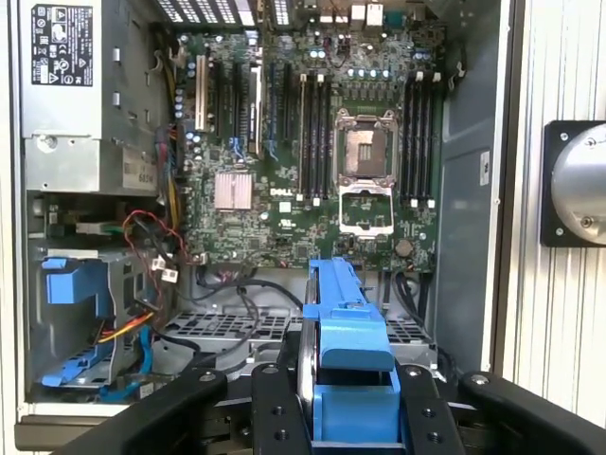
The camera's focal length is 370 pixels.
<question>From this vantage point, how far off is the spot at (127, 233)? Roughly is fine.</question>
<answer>It's 37cm away.</answer>
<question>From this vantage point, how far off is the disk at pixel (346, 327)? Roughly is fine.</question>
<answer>It's 10cm away.</answer>
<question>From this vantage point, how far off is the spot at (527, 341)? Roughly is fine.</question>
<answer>It's 48cm away.</answer>
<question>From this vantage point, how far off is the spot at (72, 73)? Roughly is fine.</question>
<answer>It's 30cm away.</answer>
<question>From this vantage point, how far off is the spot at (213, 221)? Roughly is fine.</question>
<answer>It's 46cm away.</answer>
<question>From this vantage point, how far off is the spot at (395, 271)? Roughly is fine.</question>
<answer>It's 47cm away.</answer>
